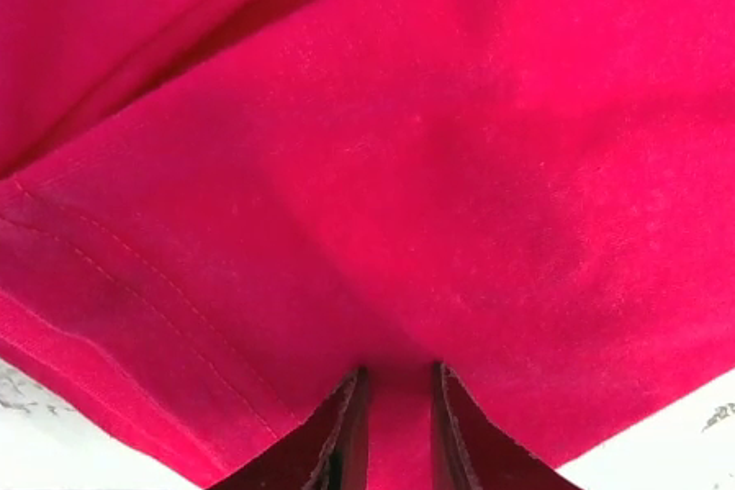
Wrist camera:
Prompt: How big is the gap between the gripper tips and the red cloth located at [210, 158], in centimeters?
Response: 6 cm

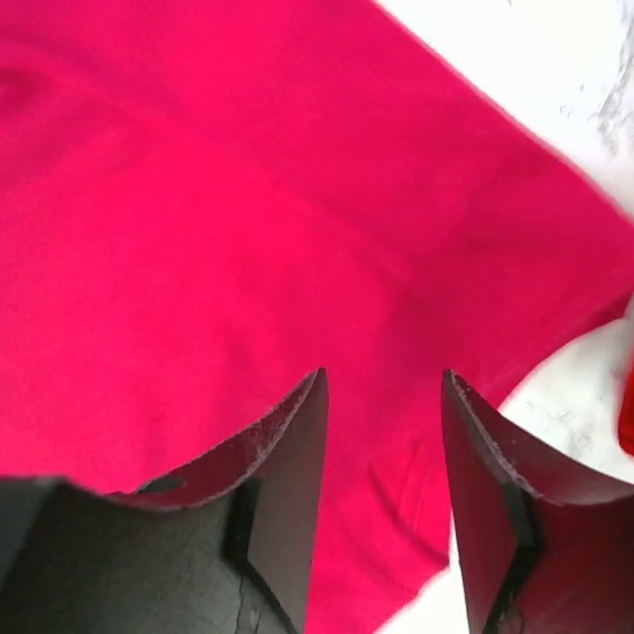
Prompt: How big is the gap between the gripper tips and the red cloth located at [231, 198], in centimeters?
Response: 10 cm

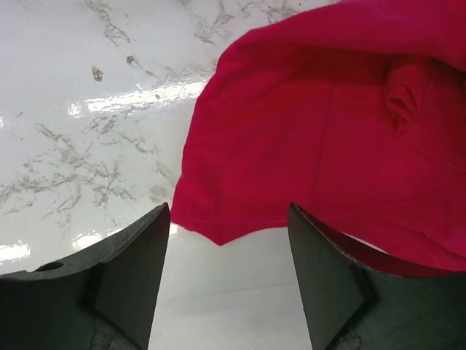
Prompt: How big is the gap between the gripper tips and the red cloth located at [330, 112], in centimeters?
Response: 10 cm

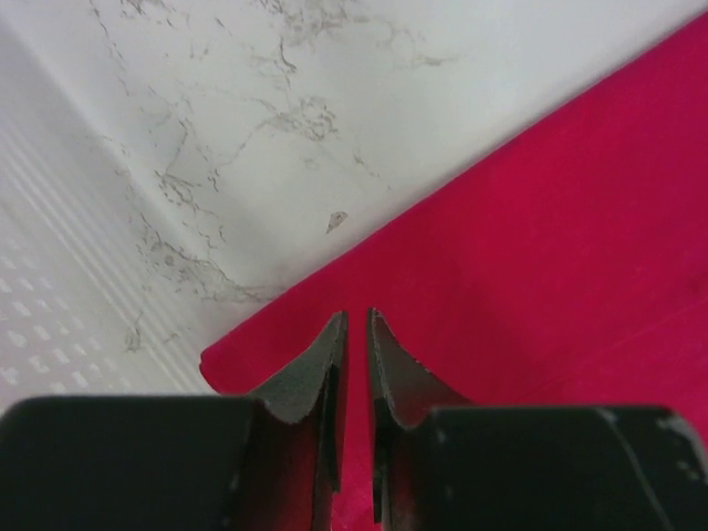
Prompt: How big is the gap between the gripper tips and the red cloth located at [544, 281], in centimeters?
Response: 9 cm

